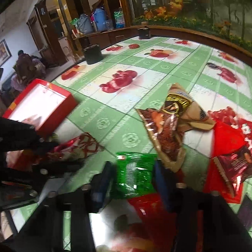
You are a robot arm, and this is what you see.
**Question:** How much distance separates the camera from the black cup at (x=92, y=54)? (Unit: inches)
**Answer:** 12.3 inches

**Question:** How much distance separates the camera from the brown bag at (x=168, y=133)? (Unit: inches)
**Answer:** 4.3 inches

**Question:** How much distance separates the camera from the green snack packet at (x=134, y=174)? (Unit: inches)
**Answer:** 4.3 inches

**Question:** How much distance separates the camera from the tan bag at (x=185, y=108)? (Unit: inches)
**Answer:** 4.4 inches

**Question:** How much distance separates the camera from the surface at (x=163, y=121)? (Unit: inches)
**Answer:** 4.4 inches

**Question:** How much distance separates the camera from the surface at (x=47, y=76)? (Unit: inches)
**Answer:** 108.0 inches

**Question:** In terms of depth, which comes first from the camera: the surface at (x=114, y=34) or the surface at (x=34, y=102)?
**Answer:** the surface at (x=34, y=102)

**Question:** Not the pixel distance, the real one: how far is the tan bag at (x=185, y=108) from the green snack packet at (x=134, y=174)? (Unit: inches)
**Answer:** 3.3 inches

